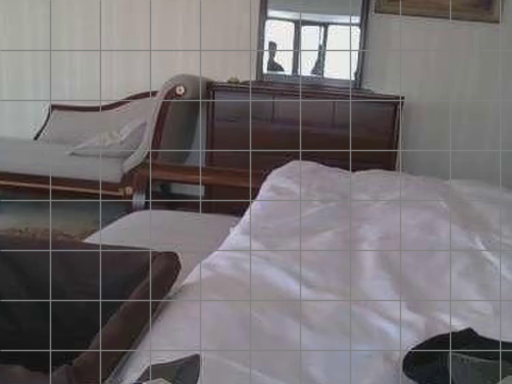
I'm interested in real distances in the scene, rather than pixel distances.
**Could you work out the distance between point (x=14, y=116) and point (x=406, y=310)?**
3.76 meters.

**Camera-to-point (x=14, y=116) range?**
3.86 meters.

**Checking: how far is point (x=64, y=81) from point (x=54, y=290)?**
3.37 meters.

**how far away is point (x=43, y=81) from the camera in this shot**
3.79 meters.

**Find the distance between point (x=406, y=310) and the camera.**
0.63 meters.

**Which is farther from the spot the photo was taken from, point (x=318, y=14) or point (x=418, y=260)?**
Point (x=318, y=14).

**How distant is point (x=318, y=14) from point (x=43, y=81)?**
1.87 meters.

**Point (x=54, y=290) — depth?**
0.67 meters.

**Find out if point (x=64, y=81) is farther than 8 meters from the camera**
No.

